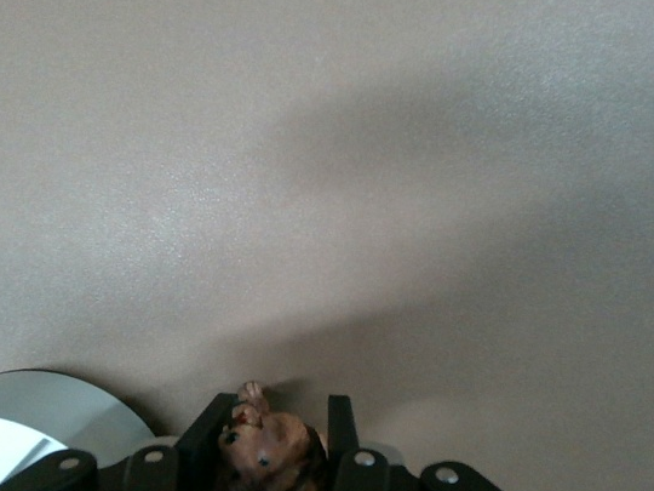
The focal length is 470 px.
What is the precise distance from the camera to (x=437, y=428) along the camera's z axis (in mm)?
180

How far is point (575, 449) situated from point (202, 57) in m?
0.201

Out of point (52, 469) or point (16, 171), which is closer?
point (52, 469)

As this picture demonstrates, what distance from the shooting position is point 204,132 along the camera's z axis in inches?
6.56

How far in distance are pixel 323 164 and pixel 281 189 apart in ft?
0.058

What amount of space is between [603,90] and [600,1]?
2.8 centimetres

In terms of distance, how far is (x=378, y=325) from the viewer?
0.175 metres

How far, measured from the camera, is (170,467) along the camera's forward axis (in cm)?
10.8

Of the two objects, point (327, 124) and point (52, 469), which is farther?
point (327, 124)

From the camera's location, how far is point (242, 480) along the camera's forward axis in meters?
0.119

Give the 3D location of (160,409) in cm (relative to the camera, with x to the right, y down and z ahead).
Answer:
(-6.6, 6.5, 18.1)

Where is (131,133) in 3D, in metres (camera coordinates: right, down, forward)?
(-0.070, -0.040, 0.167)

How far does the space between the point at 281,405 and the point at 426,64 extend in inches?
5.32

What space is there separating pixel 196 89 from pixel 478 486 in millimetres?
148

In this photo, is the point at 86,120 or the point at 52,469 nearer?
the point at 52,469

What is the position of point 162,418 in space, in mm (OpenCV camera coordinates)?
(-65, 69, 181)

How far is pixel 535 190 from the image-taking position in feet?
0.553

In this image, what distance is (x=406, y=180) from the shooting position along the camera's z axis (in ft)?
0.553

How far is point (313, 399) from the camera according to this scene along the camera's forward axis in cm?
18.0

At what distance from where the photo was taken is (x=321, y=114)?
166 millimetres

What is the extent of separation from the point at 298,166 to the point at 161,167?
50 mm
